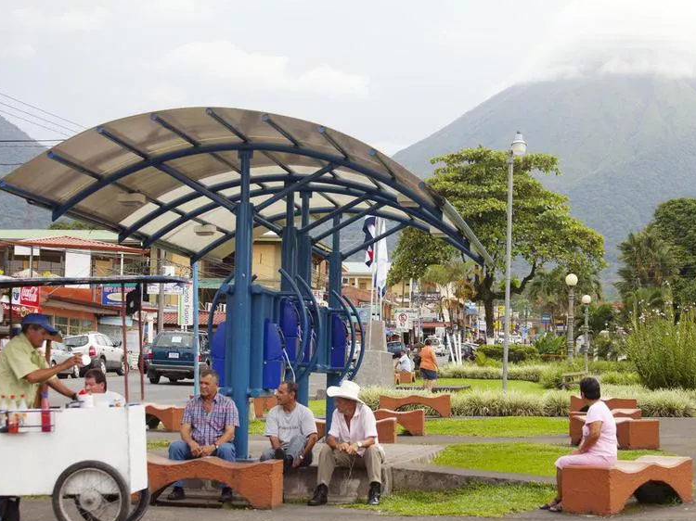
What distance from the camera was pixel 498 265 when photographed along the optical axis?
176ft

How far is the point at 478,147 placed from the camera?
55.2 meters

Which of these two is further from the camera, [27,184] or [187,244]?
[187,244]

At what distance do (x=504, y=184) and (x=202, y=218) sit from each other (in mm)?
40069

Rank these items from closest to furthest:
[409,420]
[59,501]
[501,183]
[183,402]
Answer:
[59,501]
[409,420]
[183,402]
[501,183]

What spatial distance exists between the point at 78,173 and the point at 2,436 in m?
4.00

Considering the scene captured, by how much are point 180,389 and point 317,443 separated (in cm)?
2013

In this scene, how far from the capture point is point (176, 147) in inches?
461

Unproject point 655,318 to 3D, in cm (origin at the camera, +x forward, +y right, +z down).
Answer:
(2641, 728, 137)

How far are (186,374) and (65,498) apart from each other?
2892cm

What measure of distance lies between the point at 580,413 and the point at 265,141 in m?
7.40

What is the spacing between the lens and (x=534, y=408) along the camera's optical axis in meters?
23.0

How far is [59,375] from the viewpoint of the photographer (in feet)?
131

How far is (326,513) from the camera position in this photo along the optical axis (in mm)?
9975

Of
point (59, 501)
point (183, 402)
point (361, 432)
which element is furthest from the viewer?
point (183, 402)

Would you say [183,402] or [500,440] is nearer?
[500,440]

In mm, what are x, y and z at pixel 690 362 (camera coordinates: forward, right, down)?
(24985, 7681, 2276)

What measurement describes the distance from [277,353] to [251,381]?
0.39 metres

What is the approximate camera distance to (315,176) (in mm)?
12165

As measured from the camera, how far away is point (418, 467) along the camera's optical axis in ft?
37.7

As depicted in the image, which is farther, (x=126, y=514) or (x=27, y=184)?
(x=27, y=184)

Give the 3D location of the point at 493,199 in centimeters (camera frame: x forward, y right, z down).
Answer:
(5280, 687, -288)

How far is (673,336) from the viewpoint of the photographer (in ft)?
82.8
